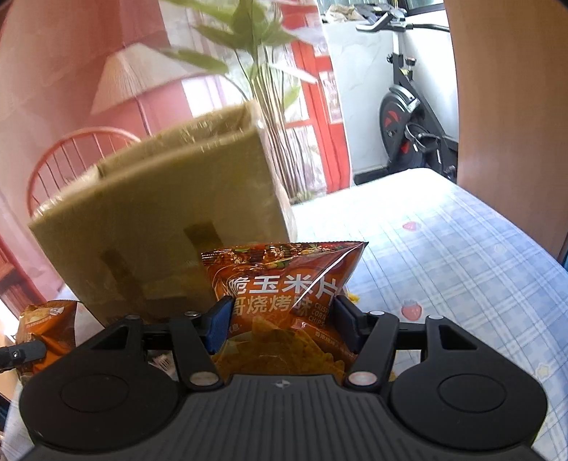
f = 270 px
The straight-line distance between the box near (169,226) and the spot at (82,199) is 9.5 cm.
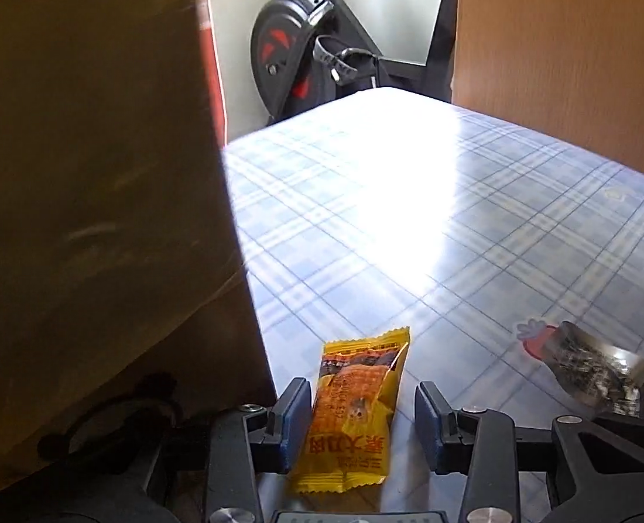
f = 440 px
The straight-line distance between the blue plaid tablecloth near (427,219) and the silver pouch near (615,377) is 14.8 cm.
